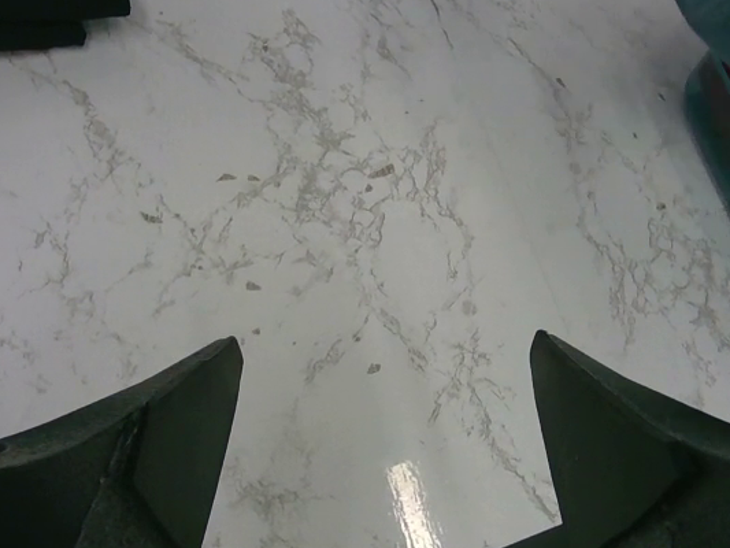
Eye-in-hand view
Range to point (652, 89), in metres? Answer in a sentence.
The range from the camera to point (652, 89) is 0.579 m.
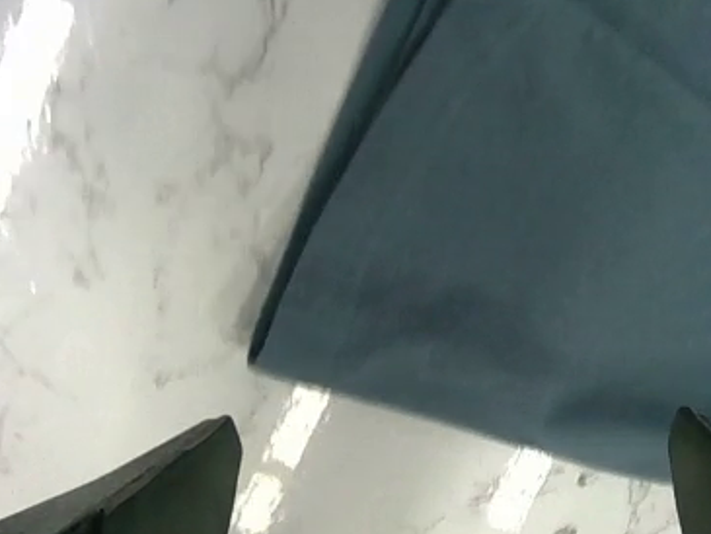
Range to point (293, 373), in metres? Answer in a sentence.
The range from the camera to point (293, 373) is 0.255 m.
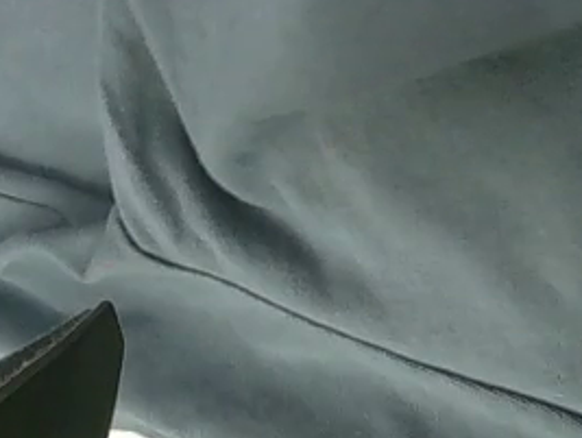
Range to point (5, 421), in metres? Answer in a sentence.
The range from the camera to point (5, 421) is 0.106 m.
